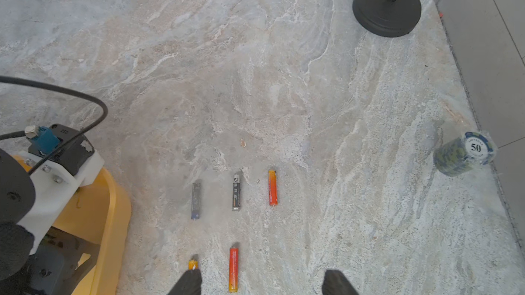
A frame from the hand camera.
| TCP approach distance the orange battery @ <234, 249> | 147 millimeters |
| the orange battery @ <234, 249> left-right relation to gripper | left |
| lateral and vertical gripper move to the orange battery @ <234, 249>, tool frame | left: 35 millimeters, down: 155 millimeters |
